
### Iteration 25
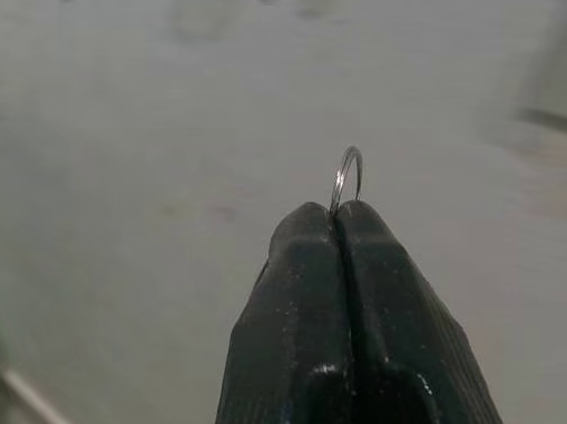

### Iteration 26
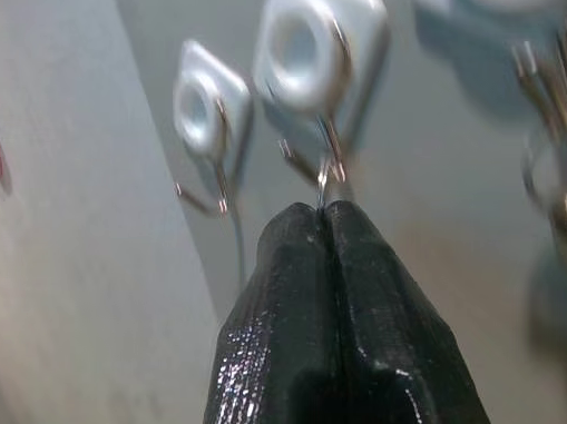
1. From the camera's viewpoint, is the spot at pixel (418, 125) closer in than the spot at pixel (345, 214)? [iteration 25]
No.
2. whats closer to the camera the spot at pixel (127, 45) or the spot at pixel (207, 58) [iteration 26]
The spot at pixel (207, 58).
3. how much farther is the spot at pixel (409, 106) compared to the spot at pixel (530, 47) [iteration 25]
1.7 in.
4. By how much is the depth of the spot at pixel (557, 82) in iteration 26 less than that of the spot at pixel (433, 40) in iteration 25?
5.8 in.
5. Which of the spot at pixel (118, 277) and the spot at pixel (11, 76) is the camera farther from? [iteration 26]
The spot at pixel (11, 76).
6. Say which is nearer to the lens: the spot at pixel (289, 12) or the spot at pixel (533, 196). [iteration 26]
The spot at pixel (533, 196).
